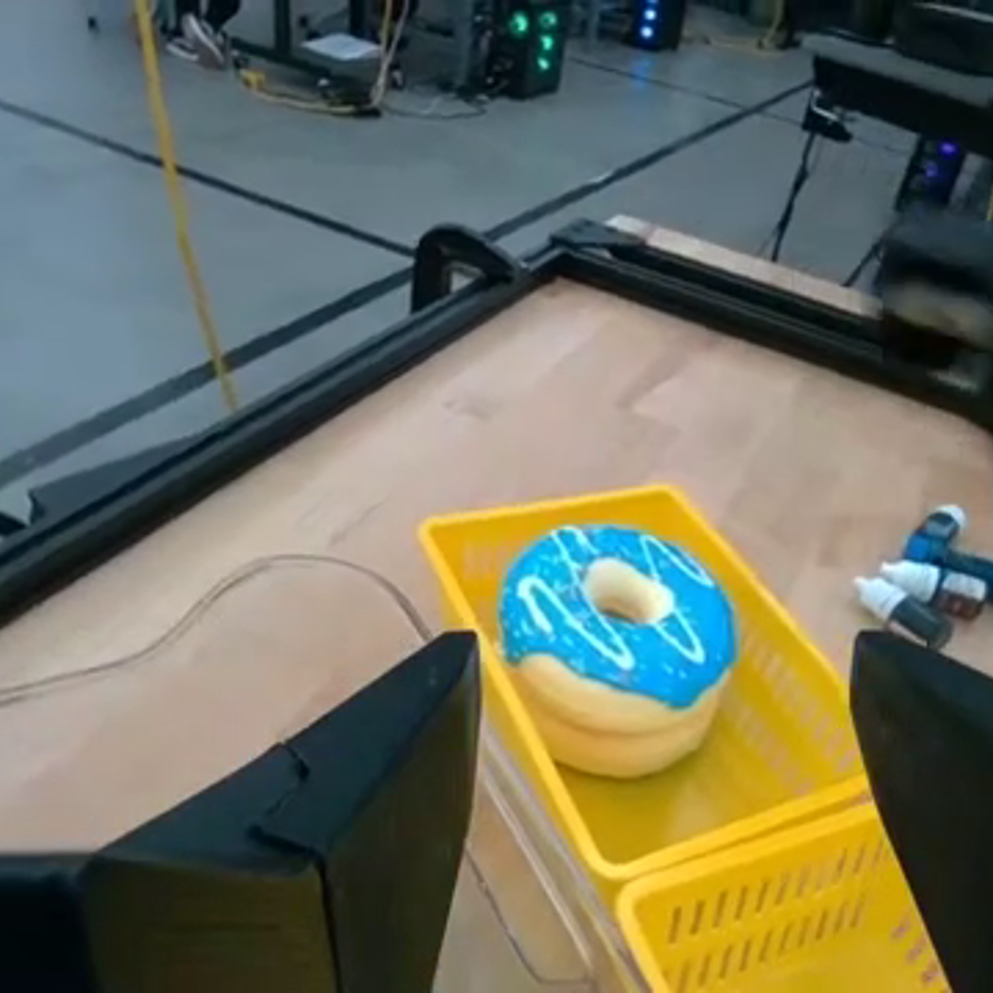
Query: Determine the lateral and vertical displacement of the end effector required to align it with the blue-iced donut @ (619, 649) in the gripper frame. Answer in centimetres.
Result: The alignment correction needed for the blue-iced donut @ (619, 649) in the gripper's frame is 0.2 cm to the right and 8.4 cm down.
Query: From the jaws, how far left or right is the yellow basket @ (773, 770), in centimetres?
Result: From here, 5.8 cm to the right.
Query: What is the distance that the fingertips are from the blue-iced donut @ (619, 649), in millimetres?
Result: The fingertips are 177 mm from the blue-iced donut @ (619, 649).
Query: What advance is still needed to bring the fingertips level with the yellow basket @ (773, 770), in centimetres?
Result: It's 16.9 cm.
